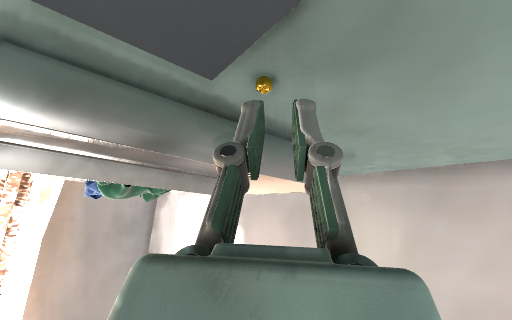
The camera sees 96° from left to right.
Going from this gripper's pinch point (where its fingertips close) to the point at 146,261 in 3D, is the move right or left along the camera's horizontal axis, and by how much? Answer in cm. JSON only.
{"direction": "left", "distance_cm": 4.0}

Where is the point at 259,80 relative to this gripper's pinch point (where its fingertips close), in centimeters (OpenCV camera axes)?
(-1.0, -3.7, 2.2)

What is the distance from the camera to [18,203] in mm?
1097

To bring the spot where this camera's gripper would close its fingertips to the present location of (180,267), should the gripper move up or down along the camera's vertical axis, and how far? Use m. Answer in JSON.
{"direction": "down", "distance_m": 0.043}

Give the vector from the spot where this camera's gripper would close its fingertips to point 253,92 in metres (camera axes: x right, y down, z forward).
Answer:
(-0.015, -0.036, 0.045)

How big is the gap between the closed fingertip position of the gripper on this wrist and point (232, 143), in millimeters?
37

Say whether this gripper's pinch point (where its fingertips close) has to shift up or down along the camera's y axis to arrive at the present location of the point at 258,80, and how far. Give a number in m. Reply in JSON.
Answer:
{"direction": "up", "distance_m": 0.038}

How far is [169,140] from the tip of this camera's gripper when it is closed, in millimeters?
101

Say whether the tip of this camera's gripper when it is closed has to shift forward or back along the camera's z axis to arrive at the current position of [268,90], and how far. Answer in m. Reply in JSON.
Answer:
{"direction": "forward", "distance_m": 0.024}

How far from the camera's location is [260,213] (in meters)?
0.721

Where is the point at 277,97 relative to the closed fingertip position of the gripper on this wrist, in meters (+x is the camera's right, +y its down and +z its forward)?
(0.004, -0.033, 0.050)

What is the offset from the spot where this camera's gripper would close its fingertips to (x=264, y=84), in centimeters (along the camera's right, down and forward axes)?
(-0.7, -3.4, 2.0)

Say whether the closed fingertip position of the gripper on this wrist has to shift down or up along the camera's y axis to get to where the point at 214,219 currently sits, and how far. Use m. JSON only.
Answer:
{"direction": "down", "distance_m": 0.038}

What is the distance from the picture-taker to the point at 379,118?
8.17 inches

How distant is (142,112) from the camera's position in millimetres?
180

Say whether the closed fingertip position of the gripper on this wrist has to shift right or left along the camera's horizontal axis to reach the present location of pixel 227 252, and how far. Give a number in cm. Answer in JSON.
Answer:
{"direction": "left", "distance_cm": 2.1}

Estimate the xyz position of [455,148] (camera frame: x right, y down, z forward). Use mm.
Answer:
(234, -14, 270)
